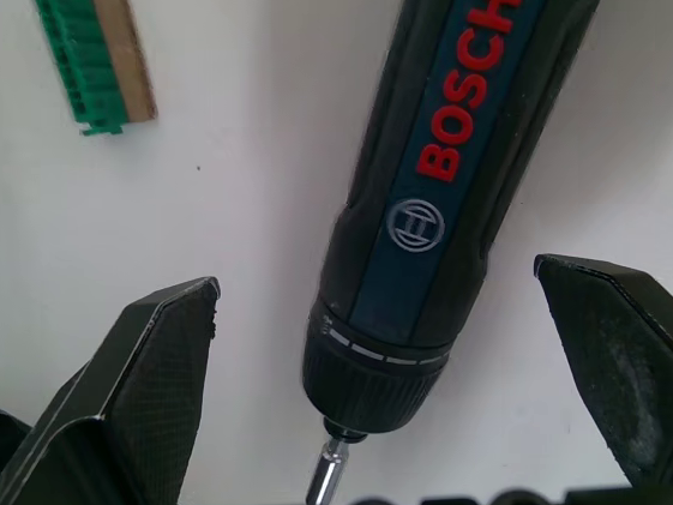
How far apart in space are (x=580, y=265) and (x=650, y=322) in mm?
23

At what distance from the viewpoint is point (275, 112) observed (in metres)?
0.13

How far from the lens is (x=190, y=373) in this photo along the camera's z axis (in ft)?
0.28

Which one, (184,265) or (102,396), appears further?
(184,265)

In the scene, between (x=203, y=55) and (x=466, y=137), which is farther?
(x=203, y=55)

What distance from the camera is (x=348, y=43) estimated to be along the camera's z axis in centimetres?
11.7

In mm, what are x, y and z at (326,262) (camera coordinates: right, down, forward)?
(-2, 2, 109)

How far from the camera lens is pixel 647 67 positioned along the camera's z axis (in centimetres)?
9.5

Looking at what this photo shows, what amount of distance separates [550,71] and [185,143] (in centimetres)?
10.6

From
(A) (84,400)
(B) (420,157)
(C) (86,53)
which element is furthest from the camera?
(C) (86,53)

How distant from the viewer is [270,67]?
0.416ft

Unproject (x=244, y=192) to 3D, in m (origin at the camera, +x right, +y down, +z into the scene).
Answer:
(-0.028, -0.018, 0.144)

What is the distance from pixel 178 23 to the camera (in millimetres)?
131

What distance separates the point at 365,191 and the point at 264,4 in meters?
0.06

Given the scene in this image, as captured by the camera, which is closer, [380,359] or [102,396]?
[102,396]

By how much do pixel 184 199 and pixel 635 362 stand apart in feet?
0.43

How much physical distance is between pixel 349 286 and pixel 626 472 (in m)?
0.06

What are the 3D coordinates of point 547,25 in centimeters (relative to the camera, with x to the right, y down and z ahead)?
(3.4, -3.7, 7.5)

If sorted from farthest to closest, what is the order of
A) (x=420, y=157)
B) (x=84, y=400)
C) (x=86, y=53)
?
1. (x=86, y=53)
2. (x=420, y=157)
3. (x=84, y=400)

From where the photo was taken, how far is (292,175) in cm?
13.6

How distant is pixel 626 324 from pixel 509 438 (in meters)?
0.08

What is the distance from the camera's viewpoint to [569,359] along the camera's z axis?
3.66 inches

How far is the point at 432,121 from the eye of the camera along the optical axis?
0.08m
